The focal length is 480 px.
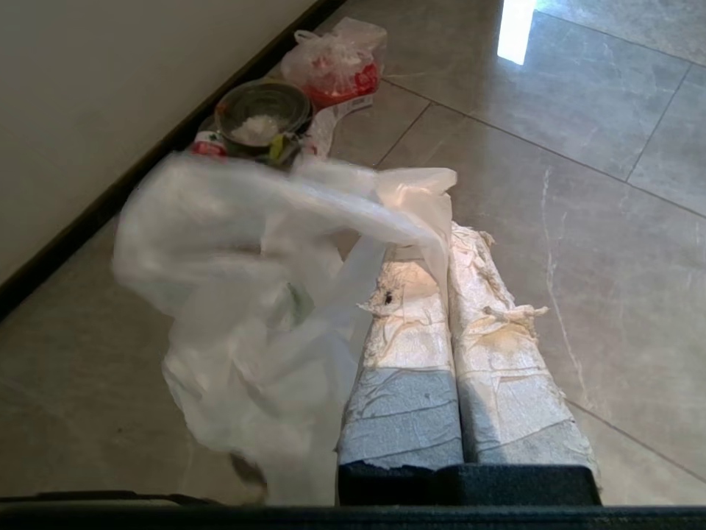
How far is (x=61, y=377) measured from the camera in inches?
31.22

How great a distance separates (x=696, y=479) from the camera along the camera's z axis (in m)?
0.582

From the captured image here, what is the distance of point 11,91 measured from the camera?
2.357ft

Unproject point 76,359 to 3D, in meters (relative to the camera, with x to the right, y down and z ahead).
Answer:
(-0.444, 0.153, 0.805)

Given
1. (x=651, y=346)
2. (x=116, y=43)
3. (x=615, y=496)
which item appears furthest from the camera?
(x=116, y=43)

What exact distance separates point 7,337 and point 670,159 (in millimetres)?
1205

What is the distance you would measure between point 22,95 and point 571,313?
88.2 centimetres

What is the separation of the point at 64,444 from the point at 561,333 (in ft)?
2.513

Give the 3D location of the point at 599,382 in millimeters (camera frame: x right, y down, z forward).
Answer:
(361, 172, 660)

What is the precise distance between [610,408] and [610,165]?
1.474ft

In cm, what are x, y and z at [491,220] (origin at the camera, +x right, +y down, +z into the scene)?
(24.4, -7.8, 81.6)

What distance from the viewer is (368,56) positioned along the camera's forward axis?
3.071 ft

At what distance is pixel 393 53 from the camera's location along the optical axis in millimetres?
1056

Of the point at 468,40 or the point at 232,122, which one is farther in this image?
the point at 468,40

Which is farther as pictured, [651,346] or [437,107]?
[437,107]

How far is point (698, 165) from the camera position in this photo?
31.81 inches

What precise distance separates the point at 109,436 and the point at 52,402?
0.119 metres

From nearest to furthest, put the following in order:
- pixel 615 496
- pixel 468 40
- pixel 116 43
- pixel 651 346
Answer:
1. pixel 615 496
2. pixel 651 346
3. pixel 116 43
4. pixel 468 40

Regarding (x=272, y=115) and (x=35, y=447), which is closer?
(x=35, y=447)

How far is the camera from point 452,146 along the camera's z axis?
0.906 meters

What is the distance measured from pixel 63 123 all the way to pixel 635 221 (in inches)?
37.60

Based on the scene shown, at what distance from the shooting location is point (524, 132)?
0.898 m

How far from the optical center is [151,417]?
0.739 meters
